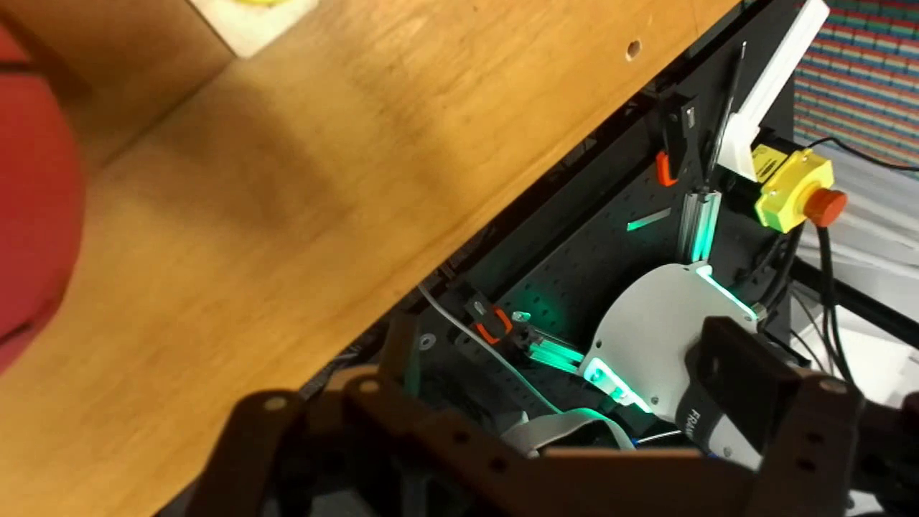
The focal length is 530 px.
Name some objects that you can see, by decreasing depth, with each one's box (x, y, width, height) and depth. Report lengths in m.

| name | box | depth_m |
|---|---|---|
| red round object | [804, 188, 43, 40] | 0.536 |
| white plastic bracket | [718, 0, 112, 181] | 0.533 |
| black orange clamp | [656, 93, 46, 94] | 0.465 |
| black orange clamp | [464, 291, 49, 54] | 0.443 |

